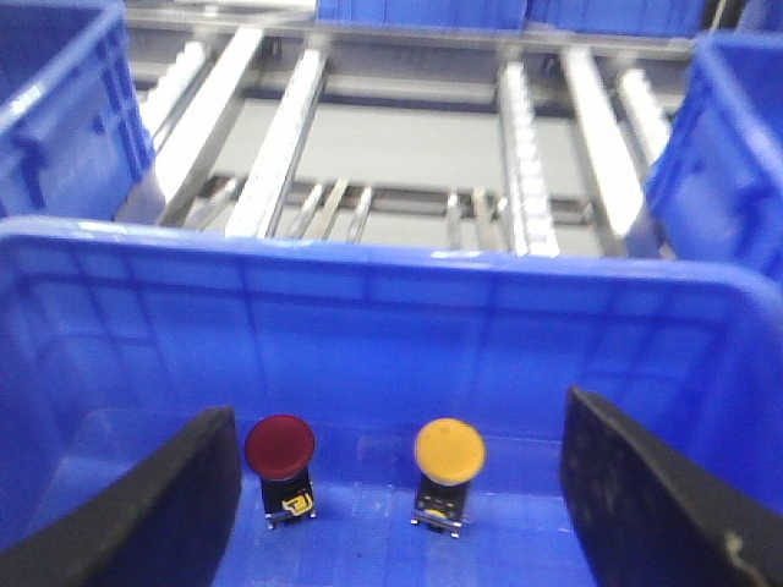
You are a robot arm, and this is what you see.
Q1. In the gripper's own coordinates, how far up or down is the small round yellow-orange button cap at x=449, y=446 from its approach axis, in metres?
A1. Move the gripper 0.131 m down.

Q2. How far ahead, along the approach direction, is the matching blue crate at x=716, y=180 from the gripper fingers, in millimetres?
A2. 364 mm.

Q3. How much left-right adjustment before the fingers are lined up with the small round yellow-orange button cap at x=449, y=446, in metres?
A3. Maybe 0.031 m to the right.

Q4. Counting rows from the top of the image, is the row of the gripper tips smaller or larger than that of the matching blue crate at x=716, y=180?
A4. The row number is larger for the gripper tips.

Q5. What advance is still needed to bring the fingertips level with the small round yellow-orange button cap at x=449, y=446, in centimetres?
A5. 17.8 cm from the fingertips.

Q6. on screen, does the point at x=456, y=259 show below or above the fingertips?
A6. The point at x=456, y=259 appears above the fingertips in the picture.

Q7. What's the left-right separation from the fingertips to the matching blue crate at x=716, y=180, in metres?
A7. Just about 0.253 m to the right.

